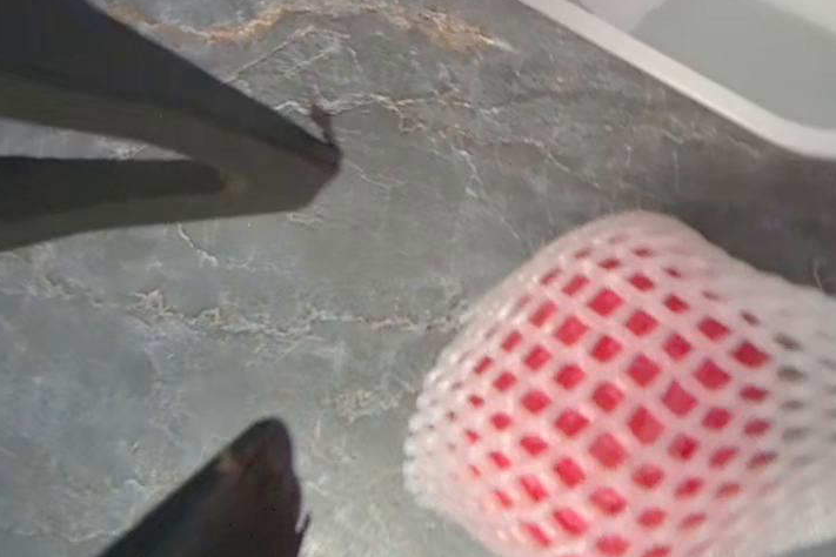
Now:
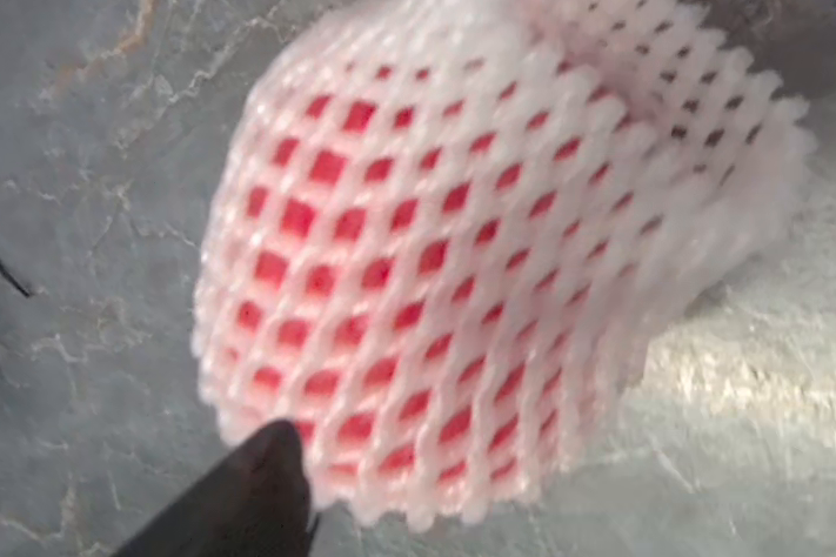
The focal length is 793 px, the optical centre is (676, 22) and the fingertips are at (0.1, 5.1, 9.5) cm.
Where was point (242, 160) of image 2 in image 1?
[558, 296]
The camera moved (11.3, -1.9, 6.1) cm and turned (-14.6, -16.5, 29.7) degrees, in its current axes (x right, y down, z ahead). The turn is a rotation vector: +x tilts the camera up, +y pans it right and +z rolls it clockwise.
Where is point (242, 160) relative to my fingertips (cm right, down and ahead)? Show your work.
In image 1: (558, 296)
Lens distortion: small
With the camera's turn undone = (558, 296) rotated by (14.6, 16.5, -29.7) degrees = (875, 58)
Shift in x = 875 - 242 = 633 px
Pixels from centre = 875 - 676 = 199 px
Depth = (focal length * move right - pixels from centre * move ahead) / shift = (793 * 11.3 - 199 * 6.1) / 633 = (8960.9 - 1213.9) / 633 = 7747 / 633 = 12.2 cm
Right of the camera = (x - centre x) * depth / focal length = (242 - 676) * 12.2 / 793 = -6.7 cm
Down from the camera = (y - centre y) * depth / focal length = (160 - 22) * 12.2 / 793 = 2.1 cm
Offset = (right, down, depth) - fingertips = (-6.7, 2.1, 12.2) - (0.1, 5.1, 9.5) = (-6.8, -3.0, 2.7) cm
Between the fingers? no
